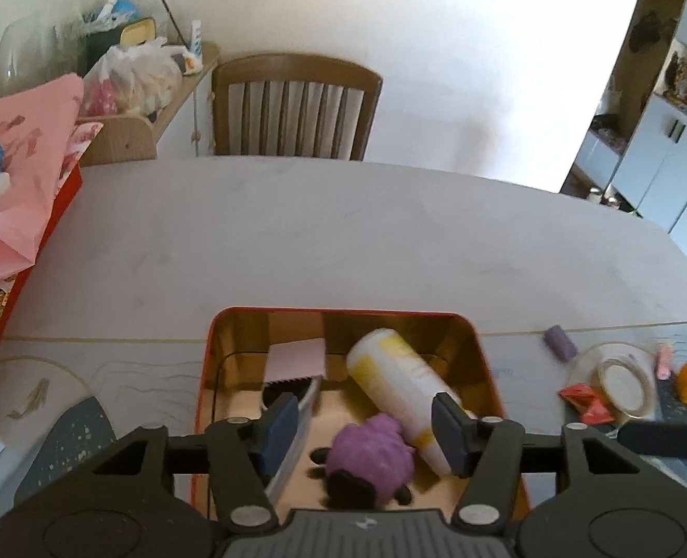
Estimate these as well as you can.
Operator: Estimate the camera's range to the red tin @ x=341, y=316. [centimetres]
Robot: It's roughly 26.4 centimetres from the lens.
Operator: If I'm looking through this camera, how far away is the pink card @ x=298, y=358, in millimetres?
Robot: About 266 millimetres from the camera.
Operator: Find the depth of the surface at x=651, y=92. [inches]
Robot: It's about 68.8 inches away.
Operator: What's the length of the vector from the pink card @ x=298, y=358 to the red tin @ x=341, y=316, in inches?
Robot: Roughly 1.7 inches.
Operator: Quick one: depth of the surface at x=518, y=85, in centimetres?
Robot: 106.4 centimetres from the camera.
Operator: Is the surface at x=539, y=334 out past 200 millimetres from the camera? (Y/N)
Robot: Y.
